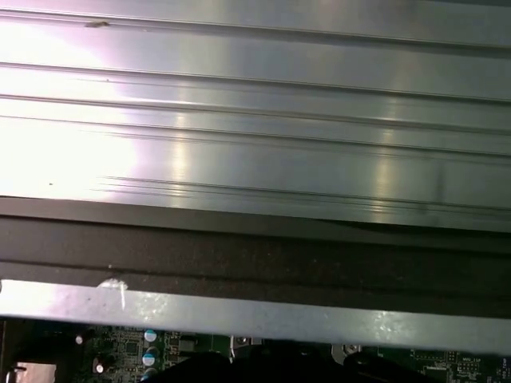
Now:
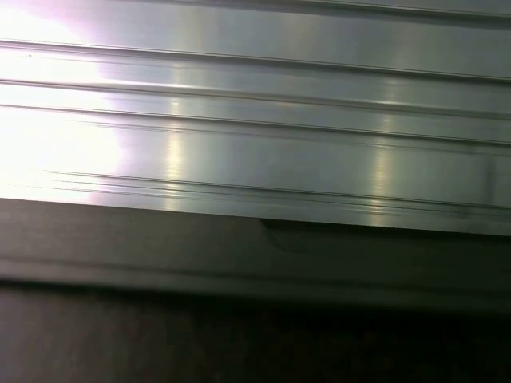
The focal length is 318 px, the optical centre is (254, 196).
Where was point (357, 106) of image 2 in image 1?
[363, 122]
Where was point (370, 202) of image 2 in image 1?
[374, 202]
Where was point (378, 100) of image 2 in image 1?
[381, 117]
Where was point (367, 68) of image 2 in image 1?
[372, 90]
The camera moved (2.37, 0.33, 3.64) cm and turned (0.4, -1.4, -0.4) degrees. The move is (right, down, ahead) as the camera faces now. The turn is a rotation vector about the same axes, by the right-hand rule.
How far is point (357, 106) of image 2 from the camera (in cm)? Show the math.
Same point in image 1: (363, 122)
Lens distortion: small
Corrected for the turn = (363, 122) rotated by (-0.4, 1.4, 0.4) degrees = (372, 124)
Disparity in y = 124 - 106 = 18 px
Pixels from centre = 124 - 196 = -72 px
Depth = (focal length * move down - pixels from centre * move ahead) / disparity = (318 * 0.33 - (-72) * 3.64) / 18 = (104.94 - (-262.08)) / 18 = 367.02 / 18 = 20.4 cm
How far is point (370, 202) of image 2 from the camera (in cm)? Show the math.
Same point in image 1: (374, 202)
Lens distortion: small
Corrected for the turn = (374, 202) rotated by (-0.4, 1.4, 0.4) degrees = (383, 205)
Disparity in x = 383 - 370 = 13 px
Pixels from centre = 383 - 254 = 129 px
Depth = (focal length * move right - pixels from centre * move ahead) / disparity = (318 * 2.37 - 129 * 3.64) / 13 = (753.66 - 469.56) / 13 = 284.1 / 13 = 21.9 cm
